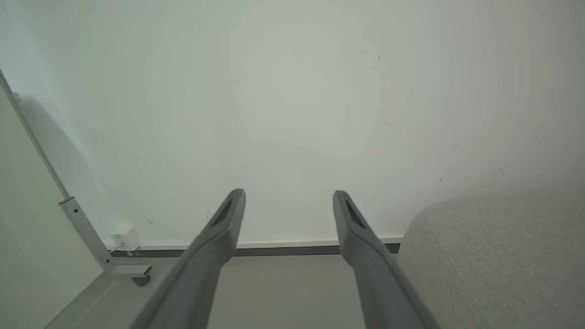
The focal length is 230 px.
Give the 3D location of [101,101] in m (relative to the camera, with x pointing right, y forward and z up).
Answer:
(-0.598, 0.687, 0.255)

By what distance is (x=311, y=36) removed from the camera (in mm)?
514

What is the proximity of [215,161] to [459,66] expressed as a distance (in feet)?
2.245

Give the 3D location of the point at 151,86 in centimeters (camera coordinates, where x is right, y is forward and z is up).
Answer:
(-40.2, 63.8, 27.6)

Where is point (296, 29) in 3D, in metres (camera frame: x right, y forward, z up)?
(0.012, 0.514, 0.354)

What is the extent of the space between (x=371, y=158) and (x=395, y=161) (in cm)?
6.4

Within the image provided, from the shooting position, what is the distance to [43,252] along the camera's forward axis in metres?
0.634

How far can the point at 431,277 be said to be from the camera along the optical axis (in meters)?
0.315

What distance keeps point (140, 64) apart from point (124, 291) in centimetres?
79.0

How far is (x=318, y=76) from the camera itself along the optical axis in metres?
0.549

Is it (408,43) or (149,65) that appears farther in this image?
(149,65)

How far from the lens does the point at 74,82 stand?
0.676 meters

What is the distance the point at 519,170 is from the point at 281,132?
631 millimetres

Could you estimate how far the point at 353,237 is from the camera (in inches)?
3.22

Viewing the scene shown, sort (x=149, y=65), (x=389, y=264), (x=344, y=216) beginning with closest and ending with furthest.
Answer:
(x=389, y=264) < (x=344, y=216) < (x=149, y=65)

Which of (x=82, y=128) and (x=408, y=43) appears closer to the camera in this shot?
(x=408, y=43)

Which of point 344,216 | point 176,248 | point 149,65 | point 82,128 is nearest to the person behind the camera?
point 344,216

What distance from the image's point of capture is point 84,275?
74.2 centimetres

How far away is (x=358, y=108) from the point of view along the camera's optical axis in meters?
0.564

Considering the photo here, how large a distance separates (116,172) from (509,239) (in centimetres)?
106.6

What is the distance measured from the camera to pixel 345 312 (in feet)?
1.951

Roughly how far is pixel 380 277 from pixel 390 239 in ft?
2.349

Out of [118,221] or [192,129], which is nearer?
[192,129]
